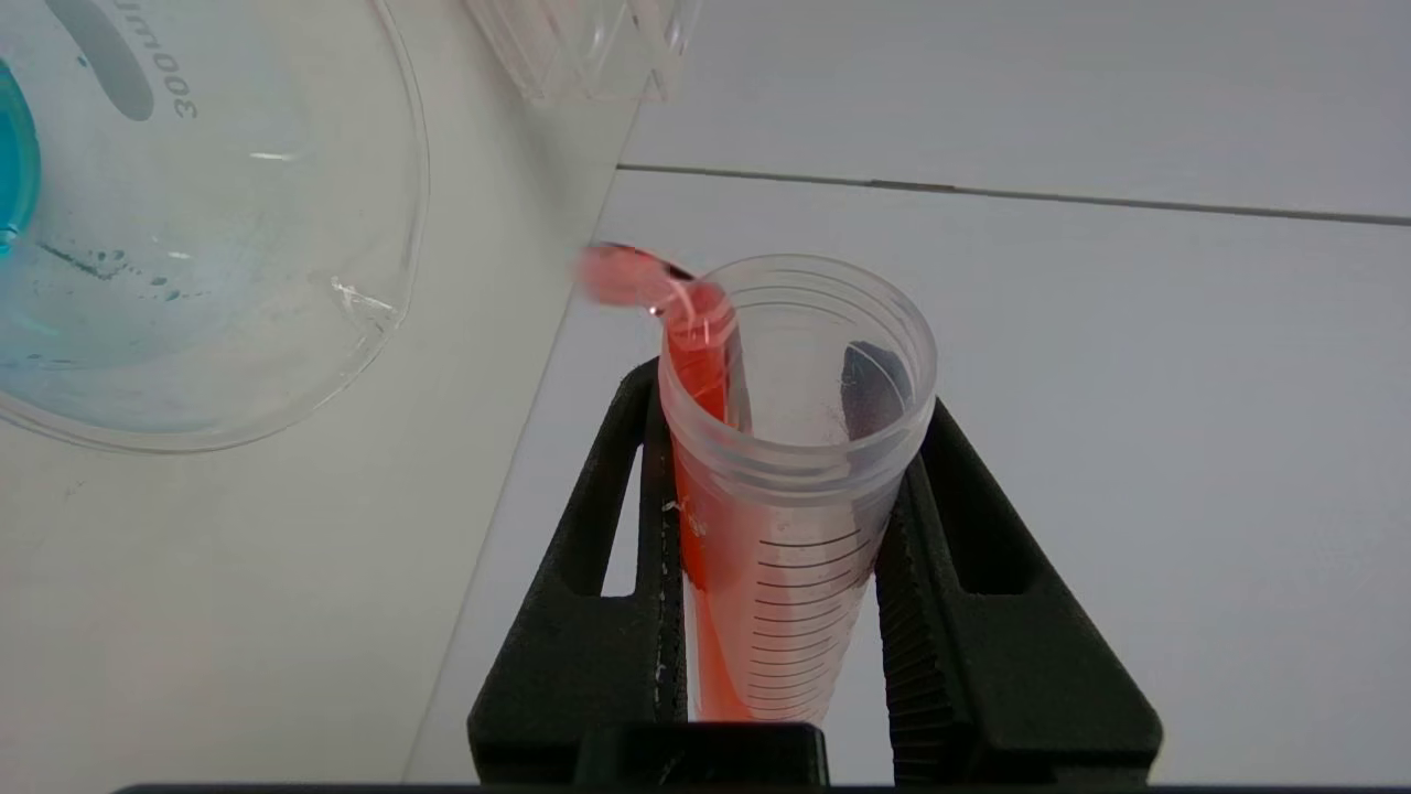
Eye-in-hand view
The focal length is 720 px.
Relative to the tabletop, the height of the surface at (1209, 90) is 316 millimeters.
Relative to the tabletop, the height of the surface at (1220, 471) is 322 millimeters.
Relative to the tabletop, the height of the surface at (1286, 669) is 345 millimeters.
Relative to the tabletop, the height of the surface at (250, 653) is 0 millimeters.
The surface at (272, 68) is 0 millimeters above the tabletop.
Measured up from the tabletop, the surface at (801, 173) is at 113 millimeters.
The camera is 195 millimeters above the tabletop.
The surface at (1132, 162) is 282 millimeters above the tabletop.
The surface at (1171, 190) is 300 millimeters above the tabletop.
